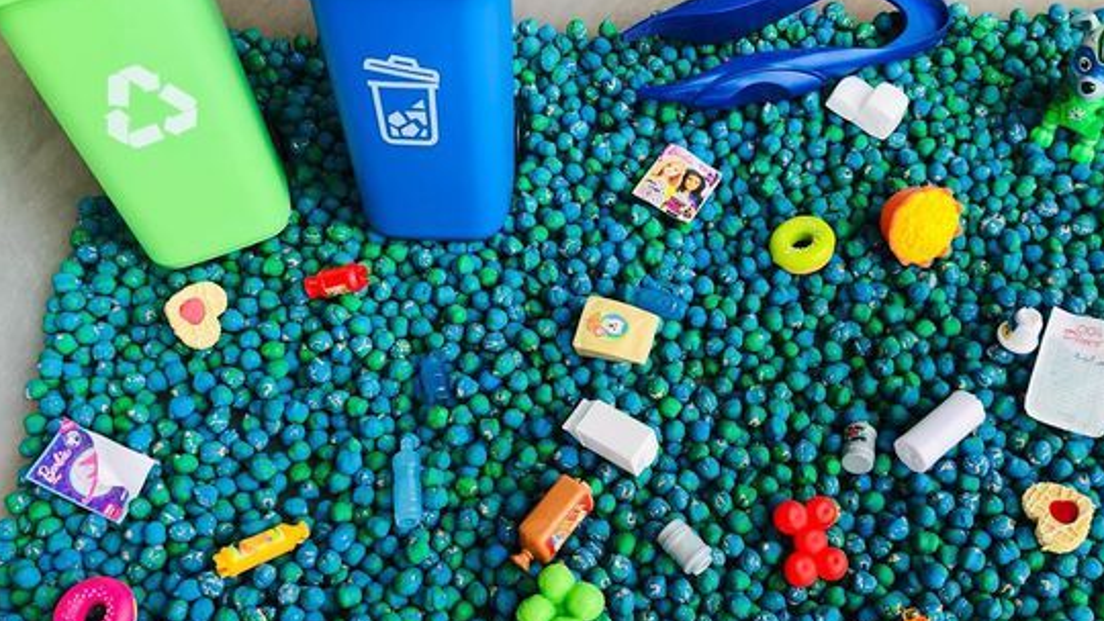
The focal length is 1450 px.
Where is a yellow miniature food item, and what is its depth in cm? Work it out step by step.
Pixel: (260, 548)
Endpoints: (215, 568), (307, 528)
Apparent span = sqrt((307 - 215)^2 + (568 - 528)^2) = 100 px
Real span ≈ 3.3 cm
Depth = focal length * real span / apparent span = 1450 * 3.3 / 100 = 47.9 cm
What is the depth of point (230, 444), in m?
0.510
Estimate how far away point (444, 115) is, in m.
0.500
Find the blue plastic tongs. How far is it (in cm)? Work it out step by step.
Pixel: (784, 62)
Endpoints: (624, 37), (943, 9)
Apparent span = sqrt((943 - 624)^2 + (37 - 9)^2) = 320 px
Real span ≈ 13.0 cm
Depth = focal length * real span / apparent span = 1450 * 13.0 / 320 = 58.9 cm
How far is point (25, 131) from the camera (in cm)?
54.0
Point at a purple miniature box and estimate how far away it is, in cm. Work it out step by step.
Pixel: (90, 470)
Endpoints: (39, 454), (142, 487)
Apparent span = sqrt((142 - 39)^2 + (487 - 454)^2) = 108 px
Real span ≈ 3.7 cm
Depth = focal length * real span / apparent span = 1450 * 3.7 / 108 = 49.7 cm
